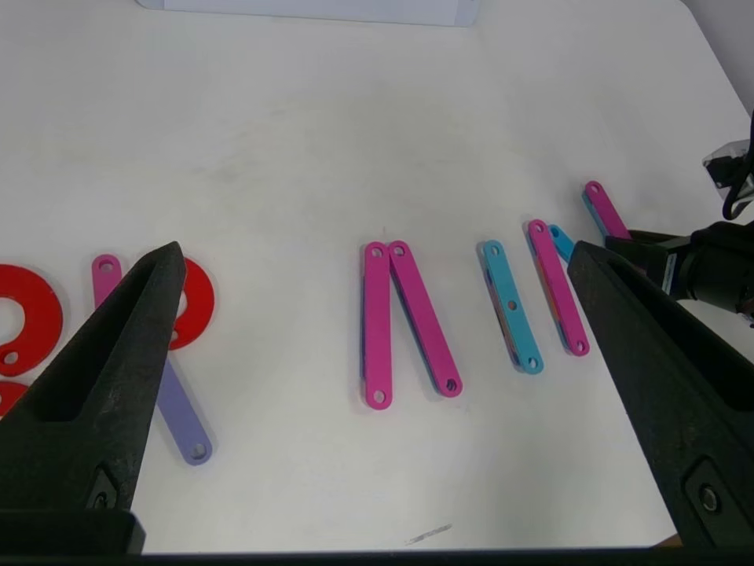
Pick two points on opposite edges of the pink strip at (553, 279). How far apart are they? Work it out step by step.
Physical span ≈ 12.9 cm
Endpoints: (533, 220), (580, 356)
Span in pixels = √((580 - 533)² + (356 - 220)²) = 144 px
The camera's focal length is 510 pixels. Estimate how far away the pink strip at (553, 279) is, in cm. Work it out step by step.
Distance = focal length × physical span / span in pixels = 510 × 12.9 / 144 = 45.7 cm
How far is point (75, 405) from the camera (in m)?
0.079
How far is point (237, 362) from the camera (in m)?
0.348
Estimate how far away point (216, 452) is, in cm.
32.4
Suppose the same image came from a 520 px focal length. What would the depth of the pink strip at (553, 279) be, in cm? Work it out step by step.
Distance = focal length × physical span / span in pixels = 520 × 12.9 / 144 = 46.6 cm
